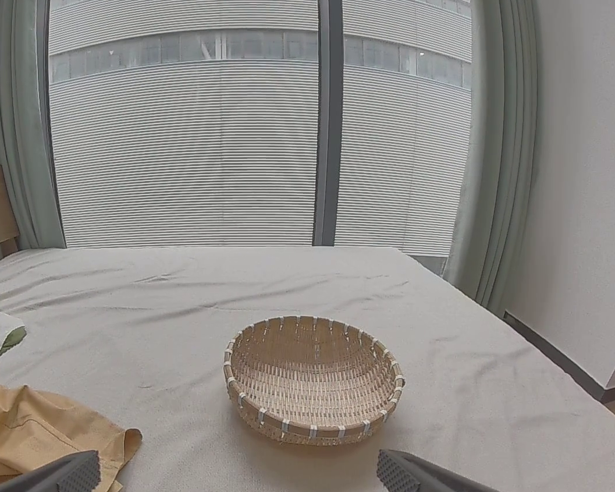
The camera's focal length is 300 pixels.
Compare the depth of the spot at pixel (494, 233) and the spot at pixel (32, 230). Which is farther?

spot at pixel (494, 233)

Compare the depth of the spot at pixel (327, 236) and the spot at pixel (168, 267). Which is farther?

spot at pixel (327, 236)

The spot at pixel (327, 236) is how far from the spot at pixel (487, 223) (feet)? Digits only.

2.7

